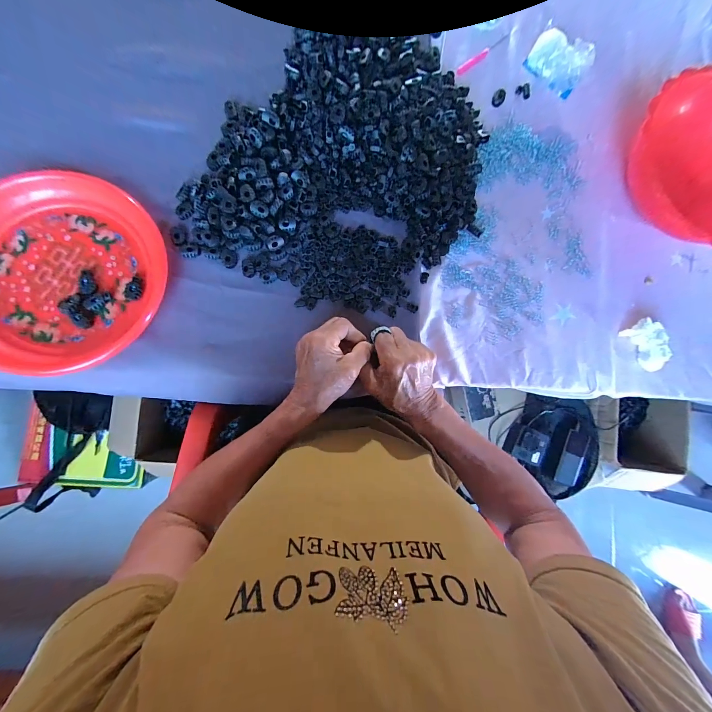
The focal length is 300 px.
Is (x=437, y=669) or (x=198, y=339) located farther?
(x=198, y=339)

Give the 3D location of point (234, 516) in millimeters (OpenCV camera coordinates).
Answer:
(-98, 129, 243)

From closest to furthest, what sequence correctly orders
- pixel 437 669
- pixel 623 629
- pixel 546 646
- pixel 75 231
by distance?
pixel 437 669
pixel 546 646
pixel 623 629
pixel 75 231

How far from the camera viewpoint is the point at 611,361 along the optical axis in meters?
0.44

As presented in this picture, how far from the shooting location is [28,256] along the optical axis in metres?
0.35

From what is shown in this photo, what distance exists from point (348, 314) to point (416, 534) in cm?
25.6

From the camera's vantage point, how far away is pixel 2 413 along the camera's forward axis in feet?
3.04

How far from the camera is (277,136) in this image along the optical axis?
374 mm

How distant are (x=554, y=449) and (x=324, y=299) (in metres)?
0.69

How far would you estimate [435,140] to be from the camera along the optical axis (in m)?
0.39

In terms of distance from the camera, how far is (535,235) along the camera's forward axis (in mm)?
443

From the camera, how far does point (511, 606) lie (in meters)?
0.19

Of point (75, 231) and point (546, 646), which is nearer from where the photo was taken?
point (546, 646)

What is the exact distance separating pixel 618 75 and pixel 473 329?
49.8cm

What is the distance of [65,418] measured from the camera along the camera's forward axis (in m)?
0.74

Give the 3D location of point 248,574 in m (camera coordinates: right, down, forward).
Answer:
(-0.066, 0.134, 0.185)

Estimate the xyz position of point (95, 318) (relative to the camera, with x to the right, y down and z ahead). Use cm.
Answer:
(-30.4, -4.4, 35.3)

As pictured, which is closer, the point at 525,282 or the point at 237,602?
the point at 237,602

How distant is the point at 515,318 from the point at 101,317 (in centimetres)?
53.0

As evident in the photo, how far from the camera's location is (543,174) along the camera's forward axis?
448 millimetres

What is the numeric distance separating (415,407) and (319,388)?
117 millimetres

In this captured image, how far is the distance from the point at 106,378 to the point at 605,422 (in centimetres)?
106.5

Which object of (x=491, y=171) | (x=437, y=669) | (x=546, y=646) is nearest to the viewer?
(x=437, y=669)
